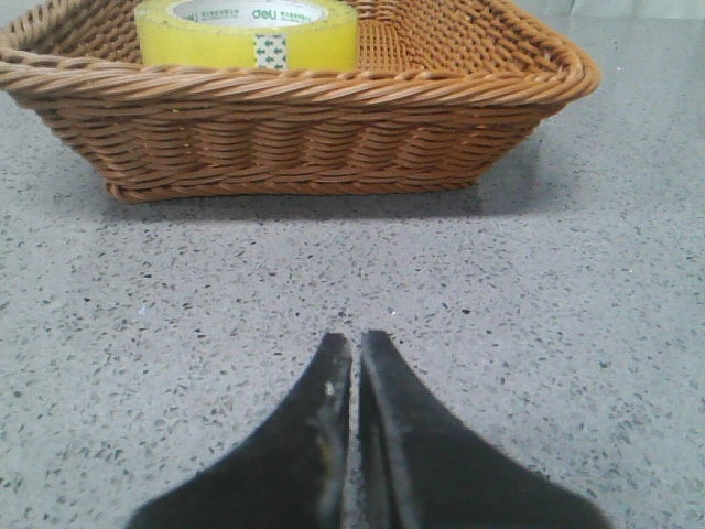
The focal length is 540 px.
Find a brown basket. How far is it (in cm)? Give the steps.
Location: (456, 79)
Edge pixels: (17, 100), (571, 100)
Size in the image = 571 - 17 = 554 px
Physical size ≈ 19.9 cm
Depth = focal length * physical size / size in the image = 540 * 19.9 / 554 = 19.4 cm
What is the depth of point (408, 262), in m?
0.21
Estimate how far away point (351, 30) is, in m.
0.27
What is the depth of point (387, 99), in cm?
19.2
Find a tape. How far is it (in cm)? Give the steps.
Location: (218, 33)
Edge pixels: (138, 35), (356, 35)
Size in the image = 356 - 138 = 218 px
Physical size ≈ 10.3 cm
Depth = focal length * physical size / size in the image = 540 * 10.3 / 218 = 25.5 cm
